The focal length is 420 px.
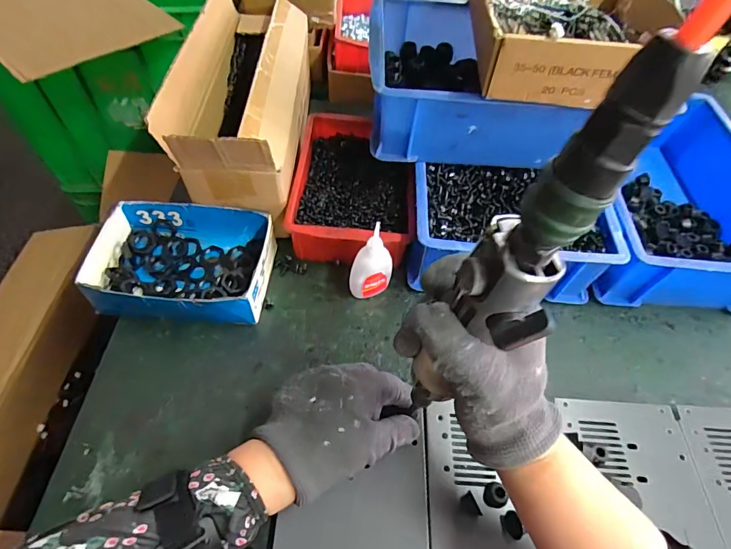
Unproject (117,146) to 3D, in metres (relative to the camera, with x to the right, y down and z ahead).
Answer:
(-0.560, -0.289, 0.948)

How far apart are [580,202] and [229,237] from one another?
38.4cm

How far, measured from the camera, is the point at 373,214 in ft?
1.468

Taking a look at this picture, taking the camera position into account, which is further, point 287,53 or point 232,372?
point 287,53

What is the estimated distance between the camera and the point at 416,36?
525 millimetres

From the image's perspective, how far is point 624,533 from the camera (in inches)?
8.97

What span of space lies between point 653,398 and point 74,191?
121.2 cm

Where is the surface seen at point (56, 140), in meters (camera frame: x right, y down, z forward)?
(-0.681, -0.294, 0.923)

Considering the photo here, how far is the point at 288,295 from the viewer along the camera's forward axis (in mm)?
441

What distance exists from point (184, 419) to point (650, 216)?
0.572 metres

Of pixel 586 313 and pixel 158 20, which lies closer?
pixel 586 313

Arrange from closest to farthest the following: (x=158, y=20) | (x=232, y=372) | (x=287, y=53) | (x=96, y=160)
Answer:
(x=232, y=372) < (x=287, y=53) < (x=158, y=20) < (x=96, y=160)

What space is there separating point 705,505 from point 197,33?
0.669 m

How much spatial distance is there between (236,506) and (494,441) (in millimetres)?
161

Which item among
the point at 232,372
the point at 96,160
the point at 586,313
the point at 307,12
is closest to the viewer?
the point at 232,372

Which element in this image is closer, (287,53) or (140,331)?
(140,331)

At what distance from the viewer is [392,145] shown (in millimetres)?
432

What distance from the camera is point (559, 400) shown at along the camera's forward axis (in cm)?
38.5

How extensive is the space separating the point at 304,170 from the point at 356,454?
30.1cm

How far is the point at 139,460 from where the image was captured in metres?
0.343

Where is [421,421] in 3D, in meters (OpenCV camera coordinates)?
(0.048, 0.126, 0.361)

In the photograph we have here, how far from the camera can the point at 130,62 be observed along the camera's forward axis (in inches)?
30.81

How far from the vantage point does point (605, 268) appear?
0.414 m
